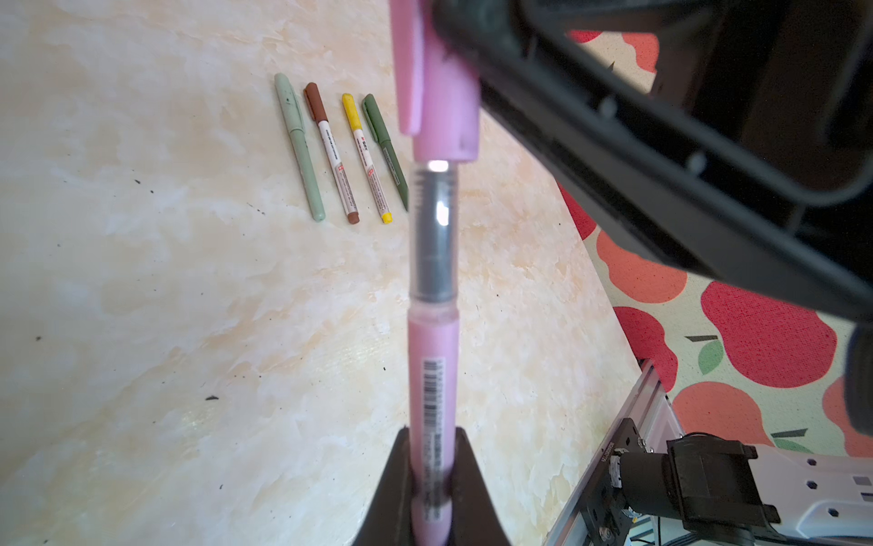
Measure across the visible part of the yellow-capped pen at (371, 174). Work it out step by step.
Real span: about 14.3 cm
Edges: (345, 94), (387, 223)
Apparent span = sqrt((387 - 345)^2 + (223 - 94)^2) = 136 px
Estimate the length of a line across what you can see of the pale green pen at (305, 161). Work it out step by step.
Real span: about 13.9 cm
Edges: (280, 73), (322, 220)
Apparent span = sqrt((322 - 280)^2 + (220 - 73)^2) = 153 px
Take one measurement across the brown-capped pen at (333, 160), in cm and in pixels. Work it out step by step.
Real span: about 14.2 cm
Edges: (308, 84), (355, 223)
Apparent span = sqrt((355 - 308)^2 + (223 - 84)^2) = 147 px
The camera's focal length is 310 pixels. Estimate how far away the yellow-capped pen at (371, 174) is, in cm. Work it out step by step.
Distance = focal length * real span / apparent span = 310 * 14.3 / 136 = 32.6 cm
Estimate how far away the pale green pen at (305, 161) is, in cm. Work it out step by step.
Distance = focal length * real span / apparent span = 310 * 13.9 / 153 = 28.2 cm
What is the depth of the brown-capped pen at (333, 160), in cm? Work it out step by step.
Distance = focal length * real span / apparent span = 310 * 14.2 / 147 = 29.9 cm
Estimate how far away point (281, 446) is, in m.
0.20
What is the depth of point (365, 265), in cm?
28.1
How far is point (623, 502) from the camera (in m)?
0.38
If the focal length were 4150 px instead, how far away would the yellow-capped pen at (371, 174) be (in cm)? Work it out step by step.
Distance = focal length * real span / apparent span = 4150 * 14.3 / 136 = 436.4 cm
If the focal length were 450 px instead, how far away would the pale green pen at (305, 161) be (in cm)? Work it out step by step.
Distance = focal length * real span / apparent span = 450 * 13.9 / 153 = 40.9 cm
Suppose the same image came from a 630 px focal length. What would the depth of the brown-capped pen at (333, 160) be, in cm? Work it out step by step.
Distance = focal length * real span / apparent span = 630 * 14.2 / 147 = 60.9 cm
